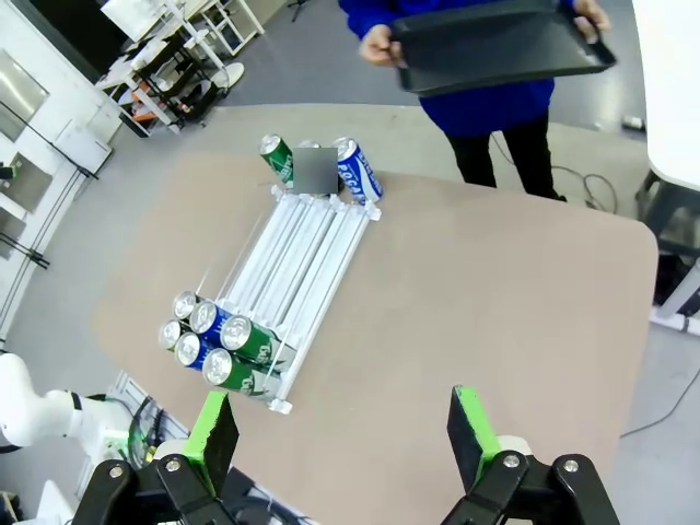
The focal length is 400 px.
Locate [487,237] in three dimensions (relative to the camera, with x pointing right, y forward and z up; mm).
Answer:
(214, 600, 54)

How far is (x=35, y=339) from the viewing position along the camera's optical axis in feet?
8.50

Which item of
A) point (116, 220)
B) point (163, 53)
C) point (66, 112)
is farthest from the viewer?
point (66, 112)

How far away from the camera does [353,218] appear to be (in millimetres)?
709

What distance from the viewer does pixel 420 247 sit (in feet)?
2.10

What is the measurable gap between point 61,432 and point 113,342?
26.8 cm

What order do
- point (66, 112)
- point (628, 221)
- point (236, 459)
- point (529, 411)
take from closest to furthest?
point (529, 411) < point (628, 221) < point (236, 459) < point (66, 112)

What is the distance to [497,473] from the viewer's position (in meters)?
0.08

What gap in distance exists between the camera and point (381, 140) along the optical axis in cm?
201.0

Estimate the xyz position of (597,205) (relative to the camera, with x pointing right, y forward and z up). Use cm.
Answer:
(102.1, 141.9, 27.7)

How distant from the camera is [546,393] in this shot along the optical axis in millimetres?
472

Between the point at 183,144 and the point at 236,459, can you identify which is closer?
the point at 236,459

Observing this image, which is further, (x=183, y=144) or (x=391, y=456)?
(x=183, y=144)

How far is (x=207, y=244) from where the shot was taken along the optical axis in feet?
2.79

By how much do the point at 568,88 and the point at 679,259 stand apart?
1.08 m

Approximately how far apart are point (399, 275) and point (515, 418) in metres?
0.28

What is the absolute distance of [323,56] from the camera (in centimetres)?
260.8

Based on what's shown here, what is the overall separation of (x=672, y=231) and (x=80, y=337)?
3.39 meters

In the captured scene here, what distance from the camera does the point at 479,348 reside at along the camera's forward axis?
0.54m

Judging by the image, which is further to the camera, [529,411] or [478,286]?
[478,286]

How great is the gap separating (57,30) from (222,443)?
14.356 feet

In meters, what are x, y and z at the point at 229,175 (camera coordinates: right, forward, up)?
(-0.298, 0.929, 0.236)

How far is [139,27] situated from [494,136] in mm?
2636
